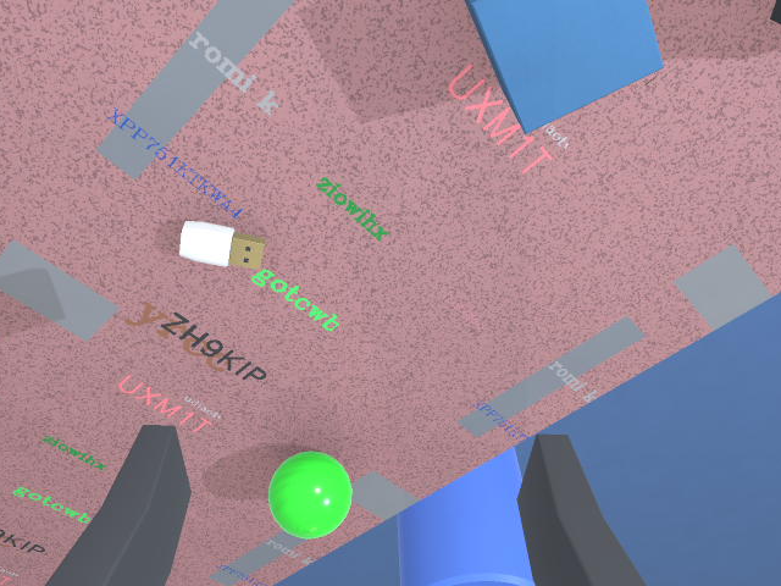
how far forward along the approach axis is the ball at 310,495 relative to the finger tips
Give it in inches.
Roughly 3.4 in
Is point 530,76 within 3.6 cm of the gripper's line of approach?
No
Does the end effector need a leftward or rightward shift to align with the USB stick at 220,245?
Left
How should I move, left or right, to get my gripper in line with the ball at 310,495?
Left
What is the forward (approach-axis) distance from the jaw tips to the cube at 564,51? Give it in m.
Roughly 0.088 m
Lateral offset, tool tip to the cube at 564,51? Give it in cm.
Right by 5.3 cm
